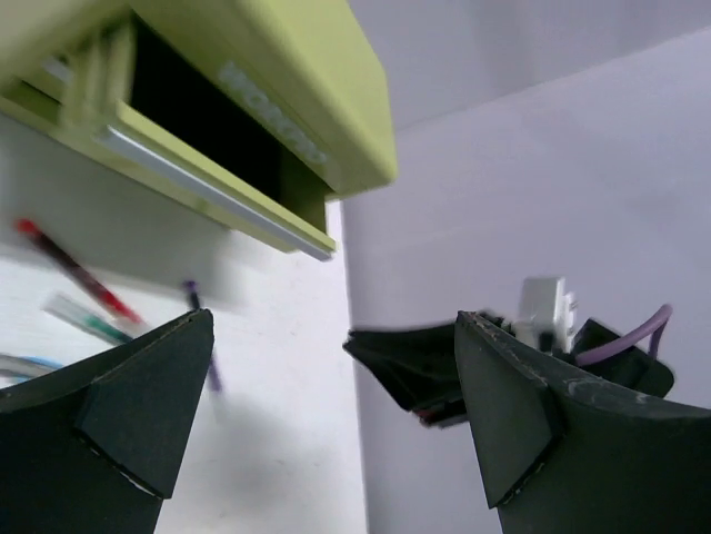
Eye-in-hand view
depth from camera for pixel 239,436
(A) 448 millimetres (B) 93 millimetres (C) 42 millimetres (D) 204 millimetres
A
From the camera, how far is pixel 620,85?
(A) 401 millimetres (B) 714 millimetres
B
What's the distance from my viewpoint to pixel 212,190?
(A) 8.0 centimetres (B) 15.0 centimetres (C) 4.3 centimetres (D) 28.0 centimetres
D
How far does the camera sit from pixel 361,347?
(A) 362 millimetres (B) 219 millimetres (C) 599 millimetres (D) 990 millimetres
A
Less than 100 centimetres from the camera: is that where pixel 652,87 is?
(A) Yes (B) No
A
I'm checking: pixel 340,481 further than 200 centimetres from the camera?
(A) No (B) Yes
A
